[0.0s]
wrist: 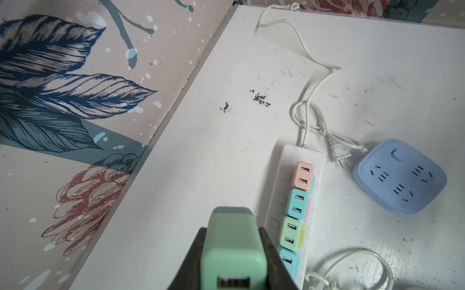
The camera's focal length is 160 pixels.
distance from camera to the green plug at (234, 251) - 0.06m
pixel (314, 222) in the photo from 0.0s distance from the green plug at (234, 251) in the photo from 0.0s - 0.30m
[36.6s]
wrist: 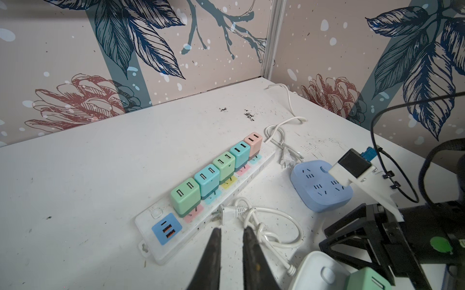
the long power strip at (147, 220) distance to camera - 0.26m
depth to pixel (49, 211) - 0.28m
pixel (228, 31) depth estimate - 0.63m
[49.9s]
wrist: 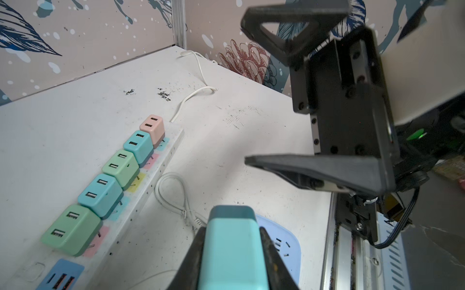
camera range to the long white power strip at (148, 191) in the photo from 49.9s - 0.27m
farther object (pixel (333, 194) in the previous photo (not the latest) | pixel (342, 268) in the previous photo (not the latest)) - Pixel (333, 194) in the previous photo (not the latest)
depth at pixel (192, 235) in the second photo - 0.26m
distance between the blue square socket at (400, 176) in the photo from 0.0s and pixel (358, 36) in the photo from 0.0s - 0.32m
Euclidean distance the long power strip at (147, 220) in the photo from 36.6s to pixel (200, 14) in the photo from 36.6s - 0.59m
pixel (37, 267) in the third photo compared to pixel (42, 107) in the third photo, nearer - Pixel (37, 267) in the third photo
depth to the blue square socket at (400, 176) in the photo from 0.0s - 0.27m
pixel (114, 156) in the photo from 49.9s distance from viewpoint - 0.24m
